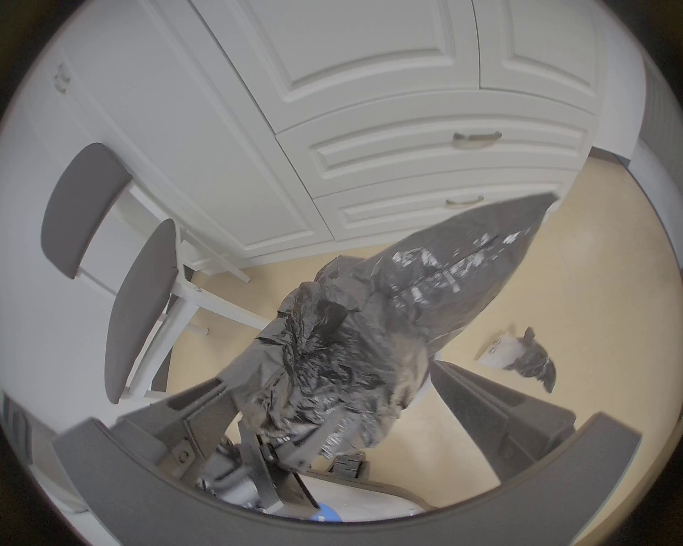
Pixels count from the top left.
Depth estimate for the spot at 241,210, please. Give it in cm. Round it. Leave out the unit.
49
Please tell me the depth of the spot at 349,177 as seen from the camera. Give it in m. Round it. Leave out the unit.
0.40
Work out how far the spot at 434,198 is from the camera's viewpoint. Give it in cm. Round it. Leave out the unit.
44
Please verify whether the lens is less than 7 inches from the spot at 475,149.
no
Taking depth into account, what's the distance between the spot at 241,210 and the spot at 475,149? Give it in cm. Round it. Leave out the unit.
62
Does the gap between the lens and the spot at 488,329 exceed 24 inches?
no
